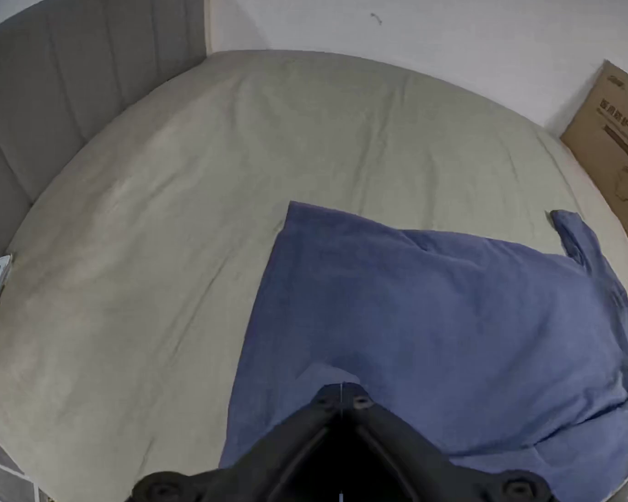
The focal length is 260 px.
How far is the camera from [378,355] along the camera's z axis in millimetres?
182

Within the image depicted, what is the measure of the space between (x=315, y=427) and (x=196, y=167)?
12.78 inches

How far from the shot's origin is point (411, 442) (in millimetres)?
56

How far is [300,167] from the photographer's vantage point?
313 mm

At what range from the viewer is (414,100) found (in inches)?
20.50

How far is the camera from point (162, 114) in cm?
41.1

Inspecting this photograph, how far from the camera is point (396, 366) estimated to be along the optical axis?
0.177m

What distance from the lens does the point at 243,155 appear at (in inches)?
12.71

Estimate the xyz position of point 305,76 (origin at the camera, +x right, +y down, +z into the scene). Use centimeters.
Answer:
(-2.8, -42.3, 54.5)

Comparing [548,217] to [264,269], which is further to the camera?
[548,217]

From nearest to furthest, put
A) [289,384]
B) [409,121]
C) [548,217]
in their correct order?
[289,384] < [548,217] < [409,121]

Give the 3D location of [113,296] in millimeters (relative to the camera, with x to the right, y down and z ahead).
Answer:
(-191, 37, 198)

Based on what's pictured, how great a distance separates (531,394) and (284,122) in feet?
1.557

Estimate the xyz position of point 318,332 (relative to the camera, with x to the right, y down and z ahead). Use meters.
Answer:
(0.003, 0.063, 0.194)

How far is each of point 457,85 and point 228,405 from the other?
111.3cm

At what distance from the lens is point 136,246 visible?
0.761ft

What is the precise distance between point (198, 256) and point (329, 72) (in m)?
0.608

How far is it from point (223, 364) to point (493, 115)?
2.939 ft

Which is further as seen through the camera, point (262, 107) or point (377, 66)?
point (377, 66)

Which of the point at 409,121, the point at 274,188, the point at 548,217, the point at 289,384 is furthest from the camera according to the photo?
the point at 409,121

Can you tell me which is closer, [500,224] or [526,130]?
[500,224]

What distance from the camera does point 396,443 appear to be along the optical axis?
5.7 cm

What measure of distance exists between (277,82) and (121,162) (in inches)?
14.37
